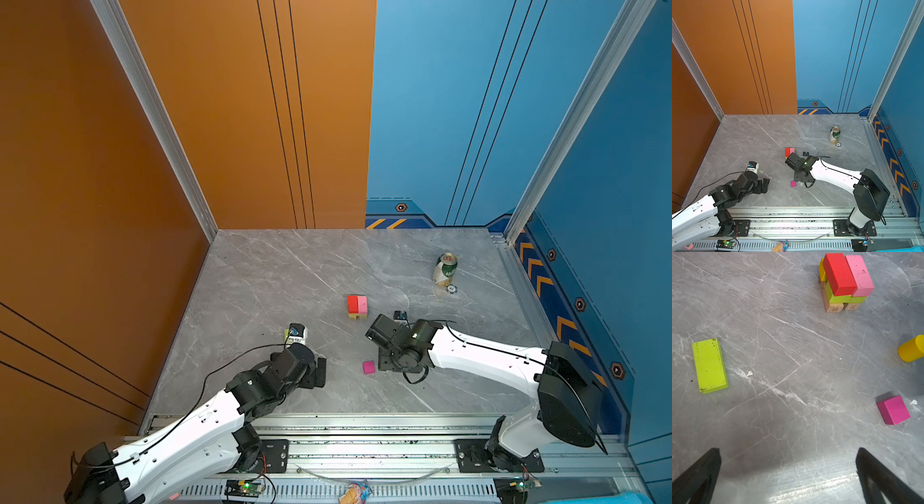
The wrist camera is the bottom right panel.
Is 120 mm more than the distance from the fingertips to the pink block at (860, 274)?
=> no
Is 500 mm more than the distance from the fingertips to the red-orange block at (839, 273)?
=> yes
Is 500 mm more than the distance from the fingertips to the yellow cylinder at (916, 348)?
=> yes
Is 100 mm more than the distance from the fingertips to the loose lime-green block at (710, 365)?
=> no
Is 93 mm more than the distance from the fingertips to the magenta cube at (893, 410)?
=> no
